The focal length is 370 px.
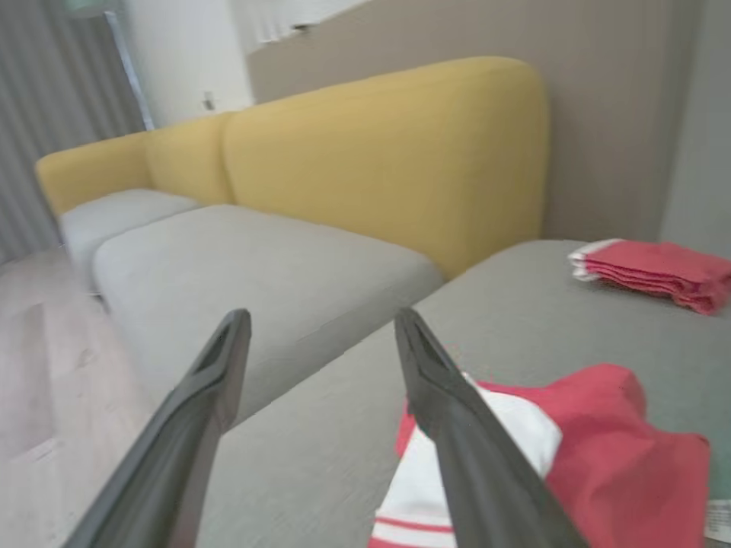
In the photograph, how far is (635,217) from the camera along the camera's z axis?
0.839 meters

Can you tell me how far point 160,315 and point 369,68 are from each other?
952mm

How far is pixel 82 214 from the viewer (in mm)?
1739

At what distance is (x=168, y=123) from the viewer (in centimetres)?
260.7

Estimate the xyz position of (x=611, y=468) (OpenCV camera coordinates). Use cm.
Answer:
(16.2, 12.8, 25.3)

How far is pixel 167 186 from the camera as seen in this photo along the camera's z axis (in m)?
2.110

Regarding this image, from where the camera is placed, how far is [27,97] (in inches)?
93.88

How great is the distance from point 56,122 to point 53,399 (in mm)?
2580

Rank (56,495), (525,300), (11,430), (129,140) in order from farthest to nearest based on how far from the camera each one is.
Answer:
(129,140) → (11,430) → (56,495) → (525,300)

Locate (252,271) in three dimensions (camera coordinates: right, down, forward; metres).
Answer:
(-0.231, -0.006, 0.738)

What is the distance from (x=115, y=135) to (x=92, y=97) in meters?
0.307

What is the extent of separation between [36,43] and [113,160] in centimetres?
125.0

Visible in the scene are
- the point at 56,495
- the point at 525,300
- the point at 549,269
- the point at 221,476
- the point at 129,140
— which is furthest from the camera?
the point at 129,140

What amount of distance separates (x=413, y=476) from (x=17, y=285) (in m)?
2.743

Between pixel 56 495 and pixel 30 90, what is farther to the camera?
pixel 30 90

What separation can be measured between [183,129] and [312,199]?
3.471 feet

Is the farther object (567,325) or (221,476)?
(567,325)

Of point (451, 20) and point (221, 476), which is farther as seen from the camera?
point (451, 20)

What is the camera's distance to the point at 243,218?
1.143 meters

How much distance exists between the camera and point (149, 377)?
603 mm

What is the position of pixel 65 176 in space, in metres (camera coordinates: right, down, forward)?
(-1.807, -0.596, 2.033)

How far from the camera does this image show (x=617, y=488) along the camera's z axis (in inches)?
9.57

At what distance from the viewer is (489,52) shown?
35.75 inches
